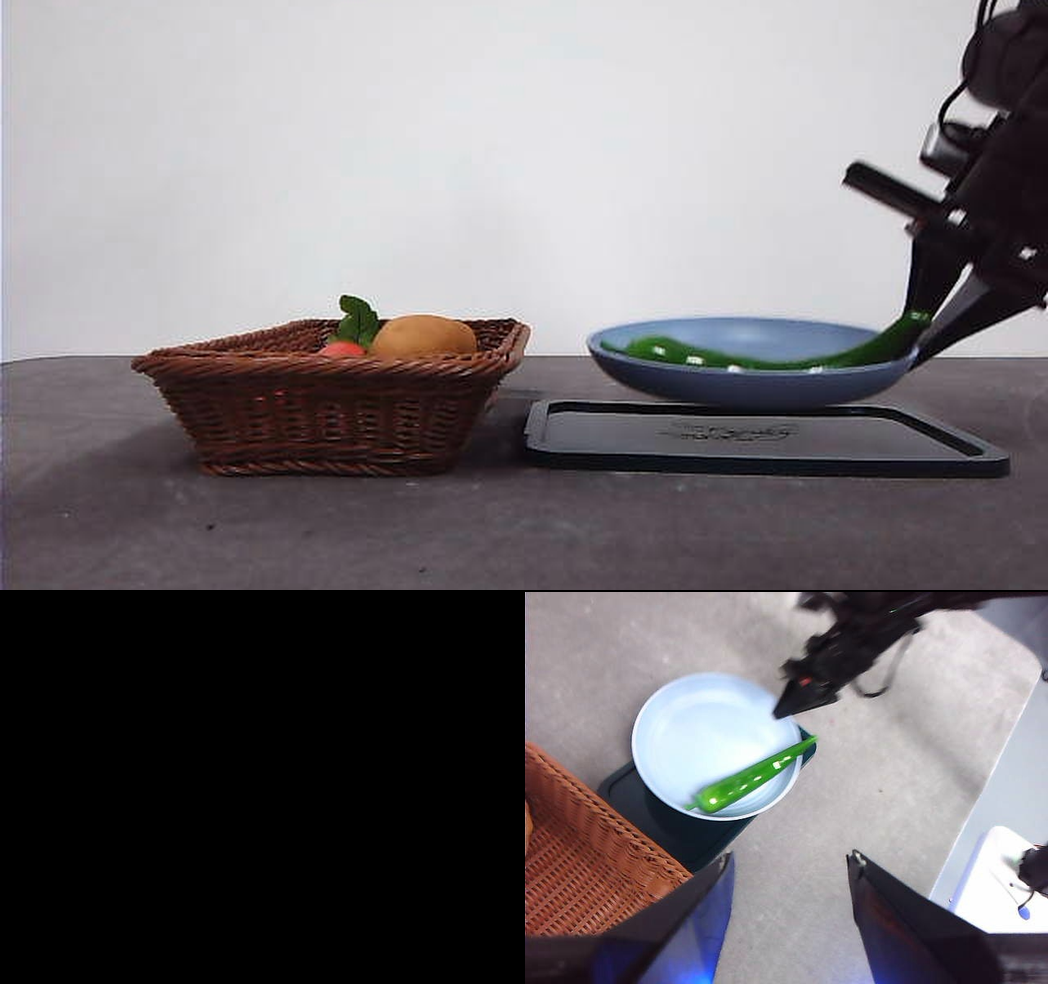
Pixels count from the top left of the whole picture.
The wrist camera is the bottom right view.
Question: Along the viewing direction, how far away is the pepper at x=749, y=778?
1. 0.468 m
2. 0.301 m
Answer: 1. 0.468 m

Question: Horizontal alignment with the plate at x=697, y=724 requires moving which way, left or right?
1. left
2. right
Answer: 1. left

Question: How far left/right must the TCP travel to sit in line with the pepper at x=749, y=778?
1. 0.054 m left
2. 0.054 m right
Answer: 1. 0.054 m left

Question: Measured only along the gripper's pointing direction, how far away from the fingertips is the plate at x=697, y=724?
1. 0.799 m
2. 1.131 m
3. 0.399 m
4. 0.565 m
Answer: 3. 0.399 m

